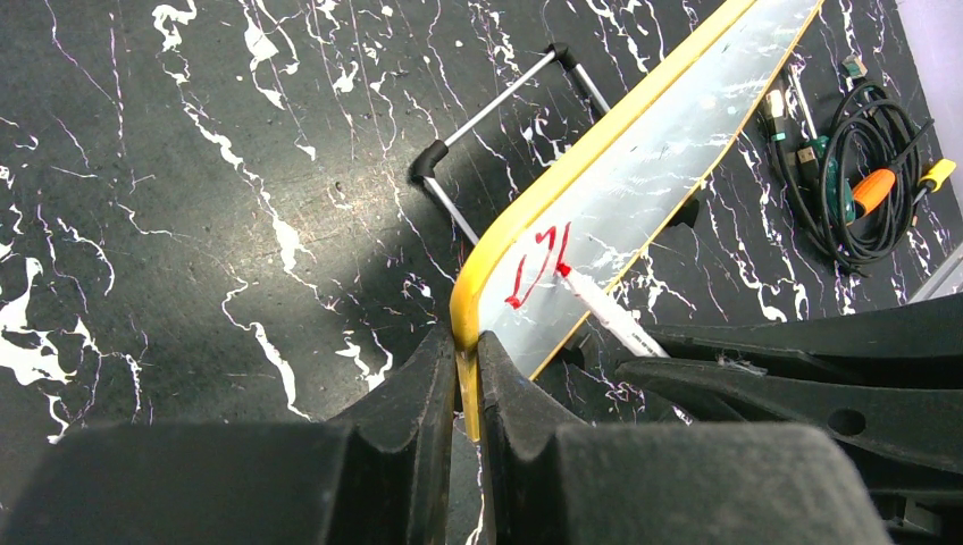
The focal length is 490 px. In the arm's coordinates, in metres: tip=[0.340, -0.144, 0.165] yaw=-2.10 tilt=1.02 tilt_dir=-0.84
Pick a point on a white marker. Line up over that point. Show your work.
White marker: pixel (617, 320)
Where the gripper would land: (355, 324)
Error right in the picture ≈ 0.065 m
Error up in the picture ≈ 0.004 m
Picture right, in the arm's axes = (cos(yaw), sin(yaw)) = (cos(-2.10), sin(-2.10)) = (-0.505, -0.863)
Picture up, in the arm's axes = (-sin(yaw), cos(yaw)) = (0.863, -0.505)
Move = error right × picture right + error up × picture up = 0.065 × (-0.505, -0.863) + 0.004 × (0.863, -0.505) = (-0.029, -0.058) m
Goal = tip + move = (0.340, -0.144) + (-0.029, -0.058) = (0.311, -0.202) m
Length of the move = √((-0.029)² + (-0.058)²) = 0.065 m
Lined up already (within 0.02 m)? 0.065 ≥ 0.02, so no
